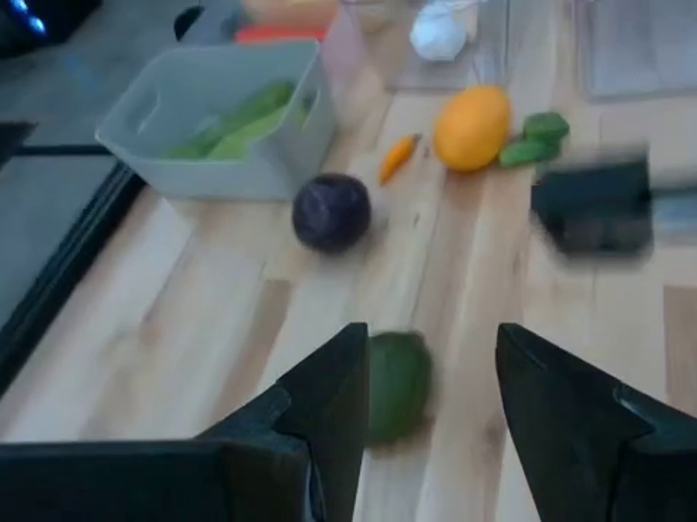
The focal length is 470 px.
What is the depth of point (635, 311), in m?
0.31
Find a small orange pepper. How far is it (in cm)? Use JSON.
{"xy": [400, 154], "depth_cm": 42.5}
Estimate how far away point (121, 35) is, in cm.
277.0
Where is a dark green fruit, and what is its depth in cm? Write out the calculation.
Pixel: (400, 355)
Edges: (399, 437), (401, 333)
Size in pixels = sqrt((401 - 399)^2 + (437 - 333)^2) = 104 px
Real size: about 6.1 cm
Depth = focal length * real size / size in pixels = 470 * 6.1 / 104 = 27.6 cm
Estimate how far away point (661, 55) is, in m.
0.43
